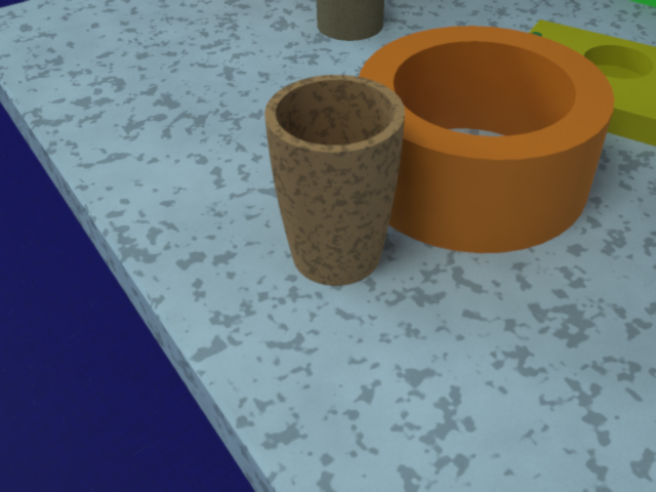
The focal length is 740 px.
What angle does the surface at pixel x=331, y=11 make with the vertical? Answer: about 1°
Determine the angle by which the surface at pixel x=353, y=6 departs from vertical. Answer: about 0°
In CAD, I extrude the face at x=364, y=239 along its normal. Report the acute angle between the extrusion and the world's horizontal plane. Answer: about 7°
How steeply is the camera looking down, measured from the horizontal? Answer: about 43°
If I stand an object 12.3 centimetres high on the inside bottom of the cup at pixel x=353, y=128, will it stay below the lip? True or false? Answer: false
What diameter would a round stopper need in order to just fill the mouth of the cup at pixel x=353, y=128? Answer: about 4.2 centimetres
